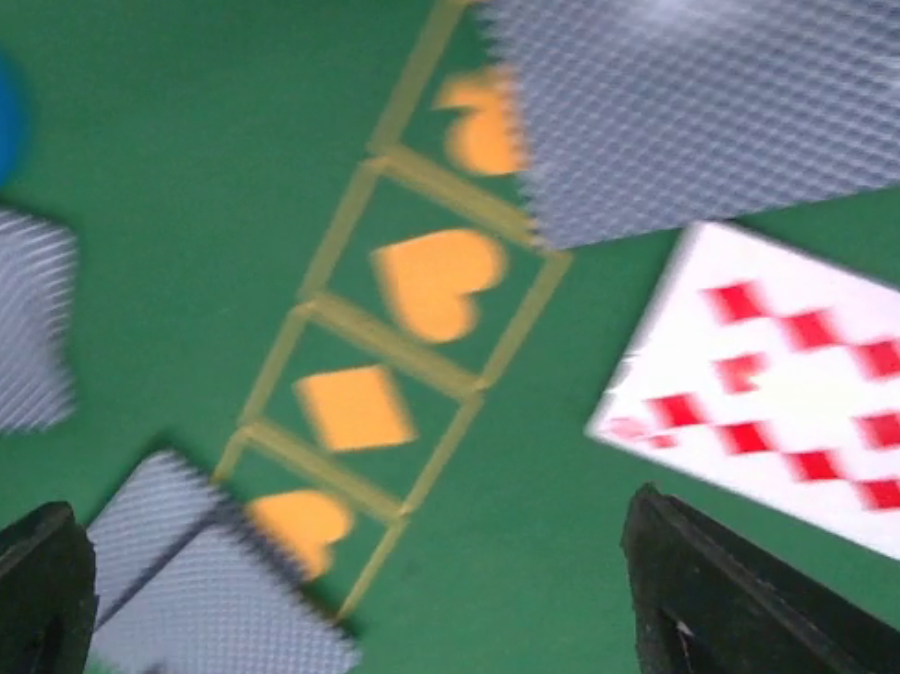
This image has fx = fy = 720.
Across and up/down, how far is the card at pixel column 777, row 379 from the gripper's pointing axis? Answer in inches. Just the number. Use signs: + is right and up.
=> (4, -1)
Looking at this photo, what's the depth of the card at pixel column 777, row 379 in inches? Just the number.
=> 7
